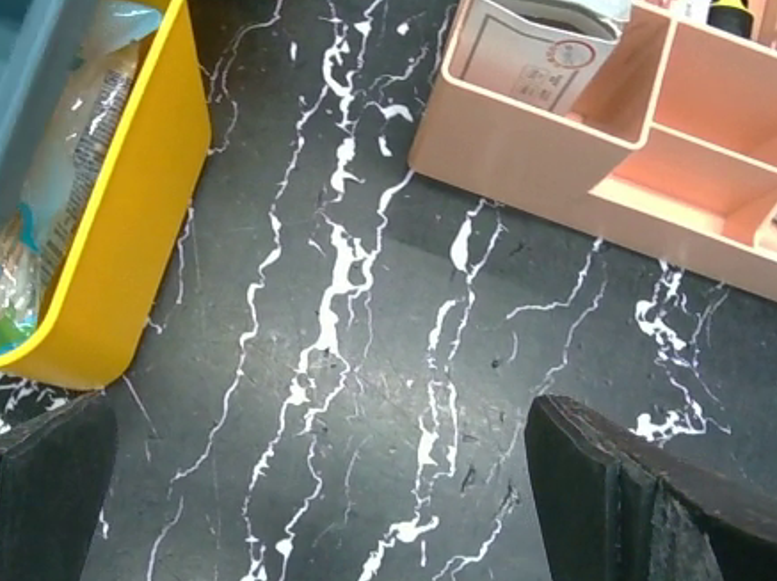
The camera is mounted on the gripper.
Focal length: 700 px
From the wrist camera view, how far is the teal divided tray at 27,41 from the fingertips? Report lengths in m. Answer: About 0.125 metres.
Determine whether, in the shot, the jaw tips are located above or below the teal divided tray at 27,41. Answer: Below.
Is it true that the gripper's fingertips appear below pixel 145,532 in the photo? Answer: No.
